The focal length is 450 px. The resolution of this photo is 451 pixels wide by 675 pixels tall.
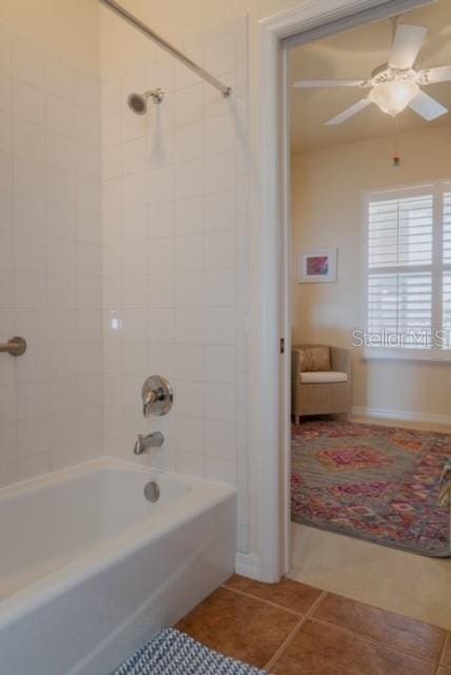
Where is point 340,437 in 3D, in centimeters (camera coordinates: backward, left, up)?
(-401, -102, -88)

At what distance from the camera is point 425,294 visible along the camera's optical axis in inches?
176

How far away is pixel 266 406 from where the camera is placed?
1.80 meters

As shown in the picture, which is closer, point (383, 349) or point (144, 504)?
point (144, 504)

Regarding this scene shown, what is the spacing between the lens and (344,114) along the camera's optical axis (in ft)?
10.6

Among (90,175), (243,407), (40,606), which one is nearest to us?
(40,606)

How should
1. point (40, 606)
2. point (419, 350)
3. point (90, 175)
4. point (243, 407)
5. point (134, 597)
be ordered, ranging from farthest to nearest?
point (419, 350)
point (90, 175)
point (243, 407)
point (134, 597)
point (40, 606)

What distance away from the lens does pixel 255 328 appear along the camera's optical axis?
182 centimetres

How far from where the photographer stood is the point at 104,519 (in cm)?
210

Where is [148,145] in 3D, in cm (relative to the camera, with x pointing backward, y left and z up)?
(-210, 36, 89)

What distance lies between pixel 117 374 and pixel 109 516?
2.18 feet

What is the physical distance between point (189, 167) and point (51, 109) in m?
0.68

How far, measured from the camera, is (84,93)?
217cm

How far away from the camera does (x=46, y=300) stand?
80.3 inches

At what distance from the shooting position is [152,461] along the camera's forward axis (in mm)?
2148

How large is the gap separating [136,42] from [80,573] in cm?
220

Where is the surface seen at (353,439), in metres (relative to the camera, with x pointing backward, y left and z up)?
(-3.94, -1.11, -0.88)

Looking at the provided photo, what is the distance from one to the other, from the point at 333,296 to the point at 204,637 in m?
3.97

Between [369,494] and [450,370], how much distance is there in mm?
2232

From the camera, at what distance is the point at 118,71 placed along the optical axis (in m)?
2.19

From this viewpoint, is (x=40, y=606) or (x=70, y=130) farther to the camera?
(x=70, y=130)

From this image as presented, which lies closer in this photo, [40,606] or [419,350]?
[40,606]

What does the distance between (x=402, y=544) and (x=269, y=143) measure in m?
1.88
